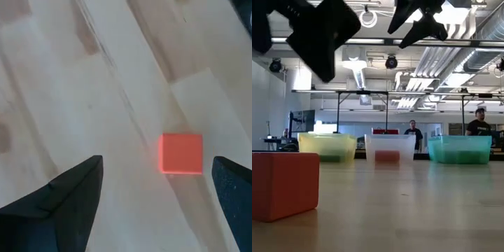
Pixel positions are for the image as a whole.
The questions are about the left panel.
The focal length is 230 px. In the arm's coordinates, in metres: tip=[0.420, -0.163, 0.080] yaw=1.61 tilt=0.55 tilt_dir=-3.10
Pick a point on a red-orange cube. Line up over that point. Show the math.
Red-orange cube: pixel (182, 153)
Going straight down, the gripper lands at: (154, 170)
Offset right in the image ≈ 0.019 m
Offset up in the image ≈ 0.012 m
Image right, in the arm's axes = (cos(yaw), sin(yaw)) = (cos(1.61), sin(1.61)) = (-0.039, 0.999)
Image up, in the arm's axes = (-sin(yaw), cos(yaw)) = (-0.999, -0.039)
Move = offset right · image right + offset up · image up = 0.019 · (-0.039, 0.999) + 0.012 · (-0.999, -0.039) = (-0.013, 0.019) m
New position = tip + move = (0.420, -0.163) + (-0.013, 0.019) = (0.407, -0.144) m
Length of the move = √((-0.013)² + 0.019²) = 0.023 m
Lined up before the move (within 0.02 m)? 0.023 ≥ 0.02, so no
